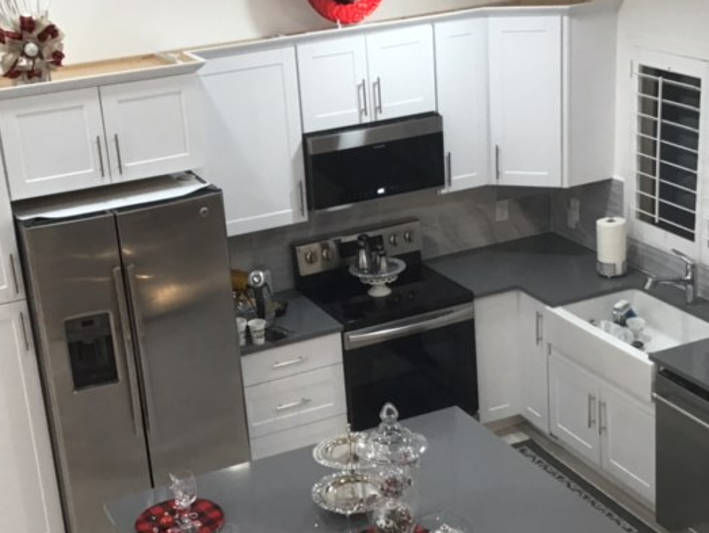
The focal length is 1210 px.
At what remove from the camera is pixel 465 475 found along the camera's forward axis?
407 cm

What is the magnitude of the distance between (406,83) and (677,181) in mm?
1305

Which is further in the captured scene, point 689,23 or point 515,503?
point 689,23

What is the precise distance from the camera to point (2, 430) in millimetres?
4948

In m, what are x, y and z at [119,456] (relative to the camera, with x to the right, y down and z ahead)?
(-0.98, 0.79, 4.99)

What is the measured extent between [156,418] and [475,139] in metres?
2.05

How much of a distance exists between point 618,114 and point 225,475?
108 inches

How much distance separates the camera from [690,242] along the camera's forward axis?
18.0 ft

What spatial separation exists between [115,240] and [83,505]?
3.84ft

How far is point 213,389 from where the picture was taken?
507cm

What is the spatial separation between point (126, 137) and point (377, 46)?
4.27ft

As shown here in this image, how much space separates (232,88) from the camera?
524 cm

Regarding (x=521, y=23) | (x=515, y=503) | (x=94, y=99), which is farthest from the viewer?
(x=521, y=23)

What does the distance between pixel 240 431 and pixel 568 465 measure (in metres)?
1.63

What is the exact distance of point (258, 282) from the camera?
18.4 ft

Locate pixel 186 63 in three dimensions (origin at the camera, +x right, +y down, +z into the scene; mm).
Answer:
(-683, -825, 4876)

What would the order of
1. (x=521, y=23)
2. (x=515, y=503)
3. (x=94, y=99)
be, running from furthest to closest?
(x=521, y=23) → (x=94, y=99) → (x=515, y=503)

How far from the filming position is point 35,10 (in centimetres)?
483

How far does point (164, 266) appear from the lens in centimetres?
481

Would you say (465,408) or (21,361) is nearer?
(21,361)

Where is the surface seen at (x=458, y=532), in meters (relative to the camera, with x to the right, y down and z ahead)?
(0.29, 0.73, 3.35)

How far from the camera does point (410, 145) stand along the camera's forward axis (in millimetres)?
5620

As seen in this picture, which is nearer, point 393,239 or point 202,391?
point 202,391
